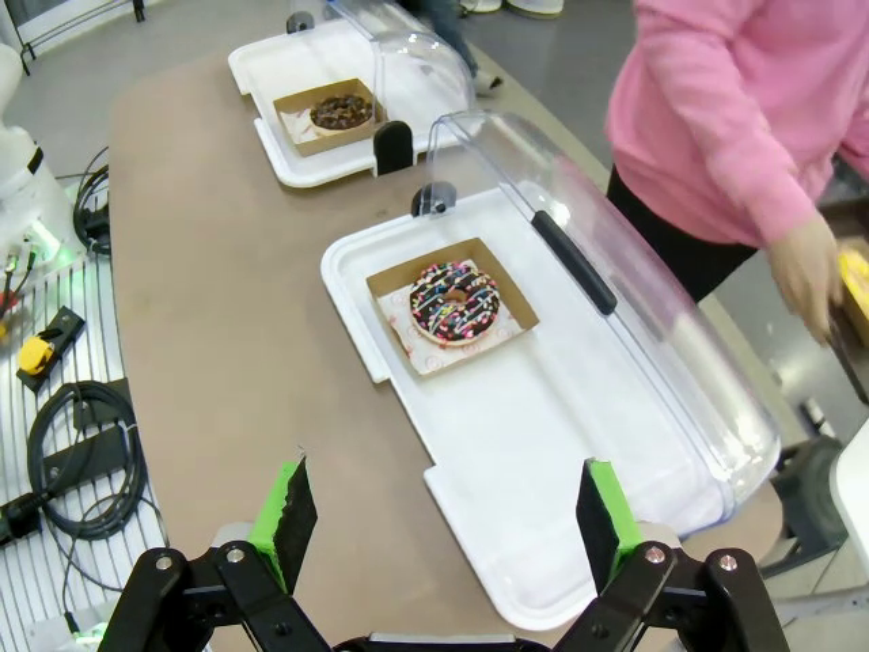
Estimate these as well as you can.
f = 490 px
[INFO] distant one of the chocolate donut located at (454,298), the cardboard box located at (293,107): the cardboard box
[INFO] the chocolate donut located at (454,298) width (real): 4 in
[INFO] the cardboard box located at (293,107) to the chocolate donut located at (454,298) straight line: 17 in
